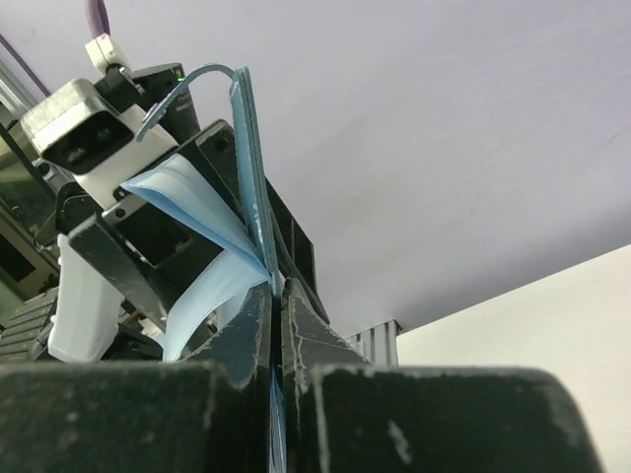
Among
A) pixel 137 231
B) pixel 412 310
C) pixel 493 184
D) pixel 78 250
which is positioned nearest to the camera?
pixel 78 250

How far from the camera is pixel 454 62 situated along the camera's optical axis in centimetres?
57.4

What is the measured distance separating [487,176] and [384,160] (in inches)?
6.01

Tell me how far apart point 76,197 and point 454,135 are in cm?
50.2

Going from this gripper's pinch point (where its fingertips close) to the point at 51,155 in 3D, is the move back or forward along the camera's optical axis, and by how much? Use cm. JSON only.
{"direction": "forward", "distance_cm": 5.5}

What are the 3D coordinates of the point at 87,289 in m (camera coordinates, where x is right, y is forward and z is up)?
(-0.221, 0.395, -0.051)

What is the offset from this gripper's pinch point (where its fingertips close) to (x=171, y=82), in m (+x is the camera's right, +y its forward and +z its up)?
(-0.086, 0.136, 0.123)

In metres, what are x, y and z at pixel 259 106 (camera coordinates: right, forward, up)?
(-0.083, 0.627, 0.192)

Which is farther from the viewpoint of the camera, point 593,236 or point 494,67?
point 593,236

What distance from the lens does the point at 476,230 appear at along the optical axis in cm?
69.0

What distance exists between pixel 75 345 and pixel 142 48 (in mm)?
426

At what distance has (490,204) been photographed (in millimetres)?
667

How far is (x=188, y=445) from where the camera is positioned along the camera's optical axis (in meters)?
0.030

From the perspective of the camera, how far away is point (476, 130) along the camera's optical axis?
616 millimetres

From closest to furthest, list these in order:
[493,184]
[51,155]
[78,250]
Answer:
[51,155], [78,250], [493,184]

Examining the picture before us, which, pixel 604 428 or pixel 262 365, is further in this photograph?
pixel 604 428

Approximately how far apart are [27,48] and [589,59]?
792mm

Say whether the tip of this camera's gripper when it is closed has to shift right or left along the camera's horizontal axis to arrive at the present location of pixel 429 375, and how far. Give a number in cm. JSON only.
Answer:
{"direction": "right", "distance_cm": 2.2}

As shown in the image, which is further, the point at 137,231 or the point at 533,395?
the point at 137,231

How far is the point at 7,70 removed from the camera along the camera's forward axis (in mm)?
633

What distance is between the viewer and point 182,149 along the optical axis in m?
0.232

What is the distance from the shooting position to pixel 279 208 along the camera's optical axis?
0.898 ft

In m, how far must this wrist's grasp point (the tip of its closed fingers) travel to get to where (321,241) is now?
0.584

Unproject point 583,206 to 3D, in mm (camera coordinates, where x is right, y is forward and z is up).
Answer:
(391, 653, 44)

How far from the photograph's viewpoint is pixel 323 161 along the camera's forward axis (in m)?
0.660

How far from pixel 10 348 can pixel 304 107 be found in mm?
656

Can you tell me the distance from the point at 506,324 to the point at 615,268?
15.9 cm
